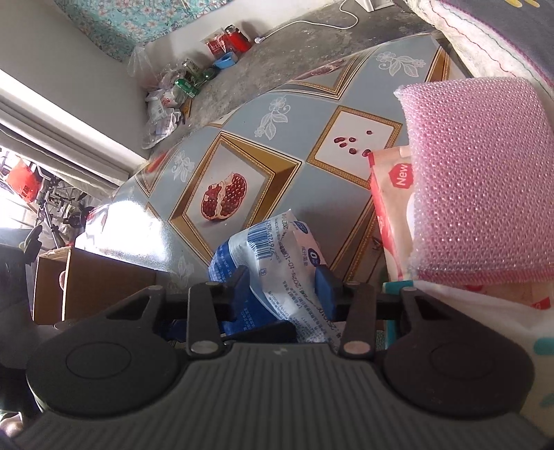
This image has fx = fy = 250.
(1) What is the depth value of the cardboard box at [100, 277]? [cm] Round it.
Solution: 22 cm
(2) The packet at [274, 263]: more than 30 cm from the lens or not?
Solution: no
(3) How much farther away does the surface at [60, 206] sit than the surface at [256, 205]? [cm] Round it.
Solution: 117 cm
(4) What distance is there between the surface at [100, 188] and the packet at [274, 263]? [cm] Round it.
Solution: 182 cm
